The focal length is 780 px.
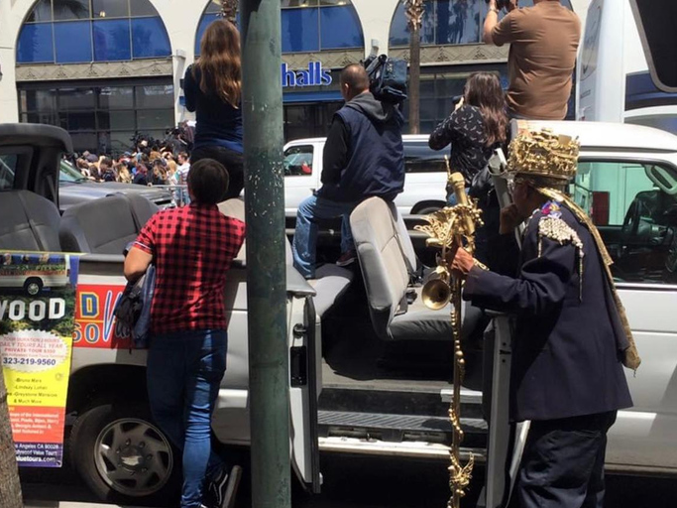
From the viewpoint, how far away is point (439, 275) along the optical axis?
320 centimetres

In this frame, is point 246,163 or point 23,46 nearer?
point 246,163

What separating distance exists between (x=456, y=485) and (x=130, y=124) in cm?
2805

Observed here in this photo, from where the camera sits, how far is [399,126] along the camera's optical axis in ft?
17.5

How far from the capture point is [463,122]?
5102mm

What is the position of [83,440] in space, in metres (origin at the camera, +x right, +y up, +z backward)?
(-1.37, -1.00, -4.19)

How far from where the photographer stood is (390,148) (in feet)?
17.1

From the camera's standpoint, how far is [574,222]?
10.1ft

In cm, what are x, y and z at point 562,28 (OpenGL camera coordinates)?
(148, 149, -512)

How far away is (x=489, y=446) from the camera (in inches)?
138

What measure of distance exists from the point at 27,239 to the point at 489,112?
3.23m

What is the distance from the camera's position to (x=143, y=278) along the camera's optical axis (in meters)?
3.83

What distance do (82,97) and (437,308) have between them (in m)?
29.1

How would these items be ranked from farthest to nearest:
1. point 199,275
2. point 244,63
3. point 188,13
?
point 188,13, point 199,275, point 244,63

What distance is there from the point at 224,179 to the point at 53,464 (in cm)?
174

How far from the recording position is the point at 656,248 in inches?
156

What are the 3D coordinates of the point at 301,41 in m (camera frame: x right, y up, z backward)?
(-1.25, 7.24, -26.40)

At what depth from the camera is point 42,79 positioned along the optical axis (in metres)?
29.4

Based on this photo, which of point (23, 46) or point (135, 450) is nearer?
point (135, 450)

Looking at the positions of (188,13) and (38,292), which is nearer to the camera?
(38,292)

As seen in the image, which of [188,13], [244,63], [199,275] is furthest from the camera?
[188,13]

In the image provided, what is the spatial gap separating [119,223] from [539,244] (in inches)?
129

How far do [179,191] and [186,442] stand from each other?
4042 millimetres
